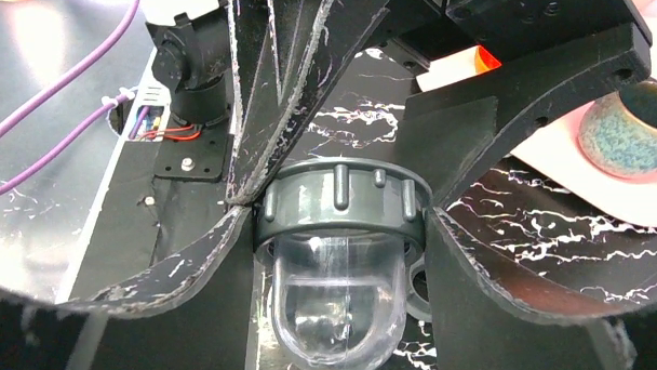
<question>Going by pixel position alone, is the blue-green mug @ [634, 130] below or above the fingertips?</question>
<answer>Above.</answer>
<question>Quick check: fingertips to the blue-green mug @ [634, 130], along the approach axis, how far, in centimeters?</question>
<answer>23.6 cm.</answer>
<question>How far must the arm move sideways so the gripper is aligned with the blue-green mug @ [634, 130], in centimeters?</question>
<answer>31.3 cm right.</answer>
